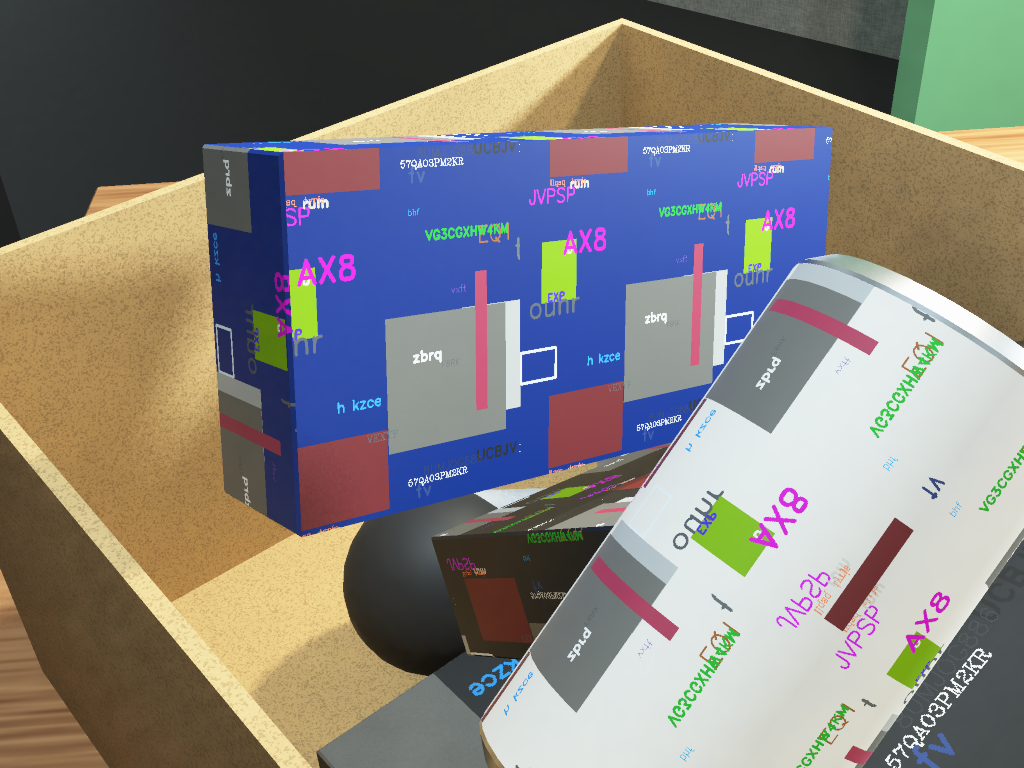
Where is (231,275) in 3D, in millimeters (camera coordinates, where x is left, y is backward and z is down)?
(64, -282, -25)

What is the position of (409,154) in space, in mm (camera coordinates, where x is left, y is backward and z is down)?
(23, -275, -51)

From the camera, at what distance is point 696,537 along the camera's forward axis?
8.84 inches

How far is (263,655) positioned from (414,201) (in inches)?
9.55

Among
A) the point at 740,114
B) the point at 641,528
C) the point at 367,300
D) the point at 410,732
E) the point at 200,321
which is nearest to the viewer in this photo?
the point at 641,528

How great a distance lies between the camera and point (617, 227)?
1.043 ft

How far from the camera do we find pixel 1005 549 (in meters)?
0.23

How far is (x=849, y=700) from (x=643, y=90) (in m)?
0.34

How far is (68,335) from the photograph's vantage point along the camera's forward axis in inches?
15.81

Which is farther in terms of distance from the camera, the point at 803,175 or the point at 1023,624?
the point at 803,175

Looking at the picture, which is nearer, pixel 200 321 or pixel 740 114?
pixel 200 321

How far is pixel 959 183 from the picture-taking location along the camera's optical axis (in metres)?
0.41

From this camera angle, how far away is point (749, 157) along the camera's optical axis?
13.54 inches

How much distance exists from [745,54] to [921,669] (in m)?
3.00

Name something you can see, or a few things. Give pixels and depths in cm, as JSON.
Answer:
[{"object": "box", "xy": [485, 301], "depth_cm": 29.6}]

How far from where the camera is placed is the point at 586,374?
321 millimetres

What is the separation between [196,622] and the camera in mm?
475

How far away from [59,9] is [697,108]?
3.46m
